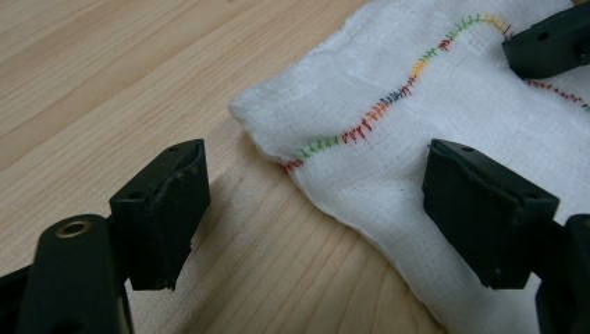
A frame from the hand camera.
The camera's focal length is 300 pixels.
How far is the cloth at (x=445, y=117) from where the picture was taken? [centimeters] Format: JSON -> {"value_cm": 9.2}
Let me know the depth of pixel (x=127, y=252). [centimeters] Format: JSON -> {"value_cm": 6.5}
Estimate the true distance between pixel (x=127, y=252) and the cloth at (x=445, y=117). [centimeters] Format: JSON -> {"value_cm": 9.3}
Compute the depth of pixel (x=407, y=164) in camera coordinates. [centimeters] Format: JSON -> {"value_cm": 8.4}
